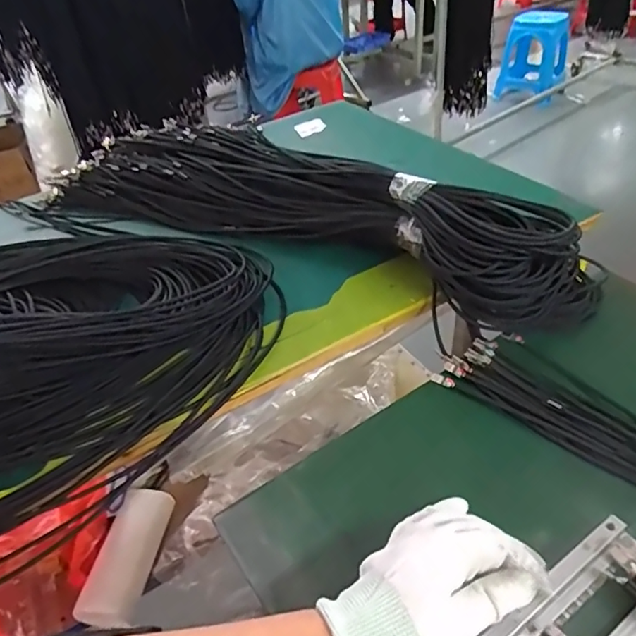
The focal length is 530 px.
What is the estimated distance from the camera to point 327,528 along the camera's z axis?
388mm

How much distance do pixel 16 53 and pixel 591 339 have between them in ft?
6.482

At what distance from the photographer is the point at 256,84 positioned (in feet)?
8.725

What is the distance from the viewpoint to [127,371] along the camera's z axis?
19.72 inches

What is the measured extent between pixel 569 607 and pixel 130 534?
0.595 metres

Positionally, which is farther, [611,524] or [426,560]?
[611,524]

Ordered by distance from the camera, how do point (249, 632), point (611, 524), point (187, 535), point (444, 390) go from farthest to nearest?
1. point (187, 535)
2. point (444, 390)
3. point (611, 524)
4. point (249, 632)

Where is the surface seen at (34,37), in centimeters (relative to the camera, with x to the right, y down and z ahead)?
(-99.4, -98.7, 187.1)

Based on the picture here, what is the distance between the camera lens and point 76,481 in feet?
1.422

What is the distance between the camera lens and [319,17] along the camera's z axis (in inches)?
99.75

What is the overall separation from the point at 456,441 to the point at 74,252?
486 mm

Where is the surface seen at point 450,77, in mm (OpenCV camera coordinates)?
(587, -1061, 2354)

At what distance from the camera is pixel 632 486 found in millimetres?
400

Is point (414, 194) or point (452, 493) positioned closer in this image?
point (452, 493)

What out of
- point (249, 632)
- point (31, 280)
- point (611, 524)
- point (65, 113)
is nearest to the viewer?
point (249, 632)

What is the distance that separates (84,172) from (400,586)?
0.760 metres

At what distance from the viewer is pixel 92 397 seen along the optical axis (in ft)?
1.584

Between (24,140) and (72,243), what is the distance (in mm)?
1997

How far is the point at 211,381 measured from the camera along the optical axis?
498 millimetres

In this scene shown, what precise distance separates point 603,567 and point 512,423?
131 millimetres

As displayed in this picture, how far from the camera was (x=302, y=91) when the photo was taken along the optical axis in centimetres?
272.3

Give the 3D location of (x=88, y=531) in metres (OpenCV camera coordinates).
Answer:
(-0.309, 0.288, 0.718)
